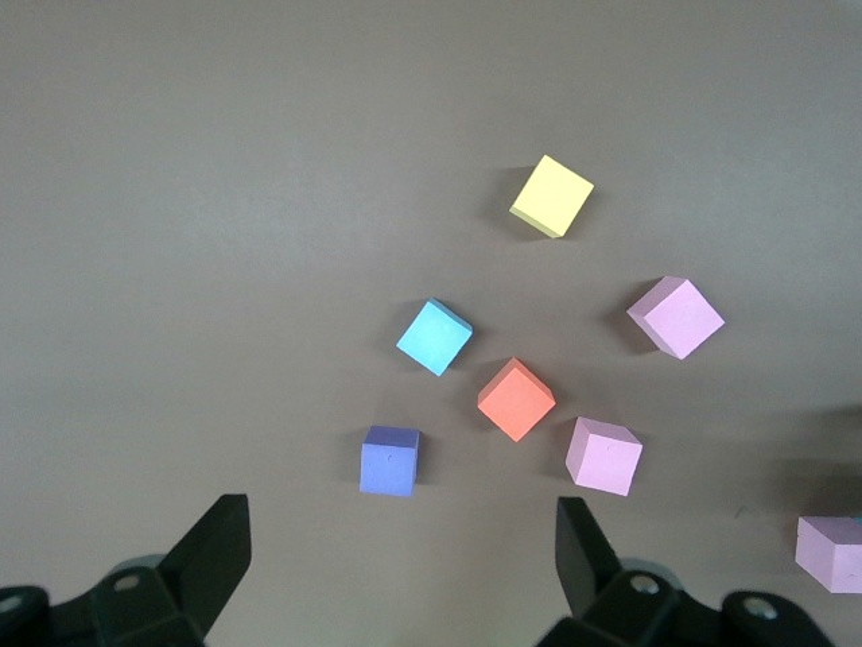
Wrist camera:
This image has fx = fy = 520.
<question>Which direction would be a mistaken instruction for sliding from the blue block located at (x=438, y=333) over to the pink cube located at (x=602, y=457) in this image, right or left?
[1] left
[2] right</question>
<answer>1</answer>
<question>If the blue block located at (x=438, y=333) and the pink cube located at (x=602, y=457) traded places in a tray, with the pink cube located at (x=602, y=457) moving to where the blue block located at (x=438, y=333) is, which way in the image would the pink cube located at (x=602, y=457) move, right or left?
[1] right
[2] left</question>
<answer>2</answer>
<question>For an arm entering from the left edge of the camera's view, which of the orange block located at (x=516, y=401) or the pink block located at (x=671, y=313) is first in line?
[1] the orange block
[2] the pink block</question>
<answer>1</answer>
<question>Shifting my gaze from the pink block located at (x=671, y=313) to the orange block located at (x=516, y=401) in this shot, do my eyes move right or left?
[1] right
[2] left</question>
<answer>2</answer>
